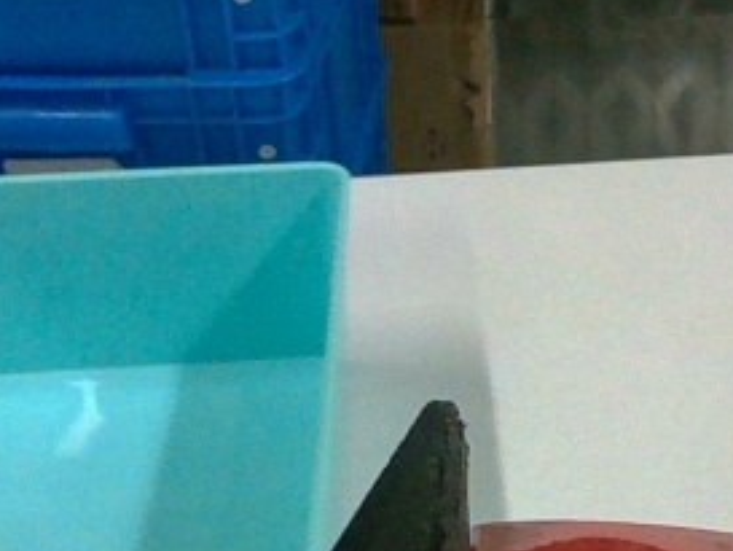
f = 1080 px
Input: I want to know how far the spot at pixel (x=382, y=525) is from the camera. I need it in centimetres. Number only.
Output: 8.1
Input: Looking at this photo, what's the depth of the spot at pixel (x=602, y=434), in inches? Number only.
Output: 18.5
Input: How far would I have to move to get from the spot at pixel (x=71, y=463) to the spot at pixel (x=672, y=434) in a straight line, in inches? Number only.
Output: 10.1
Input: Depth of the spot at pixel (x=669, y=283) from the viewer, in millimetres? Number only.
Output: 563
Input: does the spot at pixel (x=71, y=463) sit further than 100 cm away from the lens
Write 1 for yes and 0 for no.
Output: 0
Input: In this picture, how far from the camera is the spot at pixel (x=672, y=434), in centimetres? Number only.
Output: 46.9
